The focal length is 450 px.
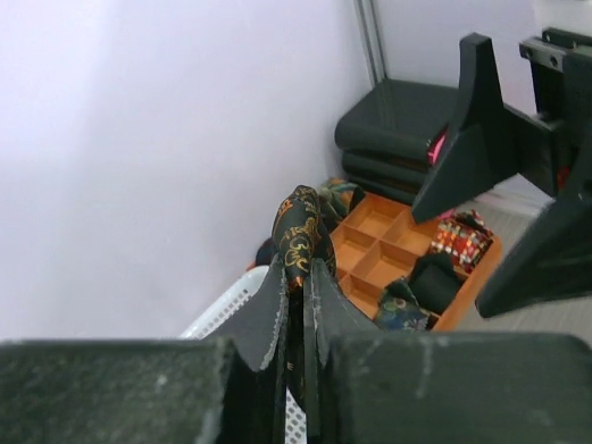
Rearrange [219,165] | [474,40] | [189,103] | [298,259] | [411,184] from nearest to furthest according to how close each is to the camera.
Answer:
[298,259], [474,40], [189,103], [219,165], [411,184]

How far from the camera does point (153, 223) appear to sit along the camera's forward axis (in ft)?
2.08

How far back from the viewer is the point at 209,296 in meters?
0.76

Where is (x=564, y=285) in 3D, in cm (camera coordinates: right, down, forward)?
(12.8, 3.0, 20.8)

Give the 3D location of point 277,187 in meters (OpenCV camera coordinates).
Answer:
(-0.031, -0.060, 0.789)

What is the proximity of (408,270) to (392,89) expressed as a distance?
1.130 ft

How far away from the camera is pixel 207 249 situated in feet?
2.36

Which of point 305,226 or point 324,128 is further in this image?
point 324,128

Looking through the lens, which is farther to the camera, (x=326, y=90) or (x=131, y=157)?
(x=326, y=90)

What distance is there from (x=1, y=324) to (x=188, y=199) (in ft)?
0.90

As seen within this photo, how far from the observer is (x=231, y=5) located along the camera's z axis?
1.993 feet

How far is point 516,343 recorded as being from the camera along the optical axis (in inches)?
1.36

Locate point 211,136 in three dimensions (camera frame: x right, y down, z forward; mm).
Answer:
(-123, -125, 656)

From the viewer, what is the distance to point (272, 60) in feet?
2.26

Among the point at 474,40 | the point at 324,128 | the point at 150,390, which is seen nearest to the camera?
the point at 150,390

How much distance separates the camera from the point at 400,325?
1.982ft

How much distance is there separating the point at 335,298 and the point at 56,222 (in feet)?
1.72

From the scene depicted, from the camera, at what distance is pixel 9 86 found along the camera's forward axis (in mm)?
461

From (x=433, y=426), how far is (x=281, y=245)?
112 millimetres

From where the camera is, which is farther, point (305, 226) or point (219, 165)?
point (219, 165)

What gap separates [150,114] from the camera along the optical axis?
578 millimetres

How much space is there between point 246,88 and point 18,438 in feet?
2.23

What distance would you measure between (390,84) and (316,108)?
163mm
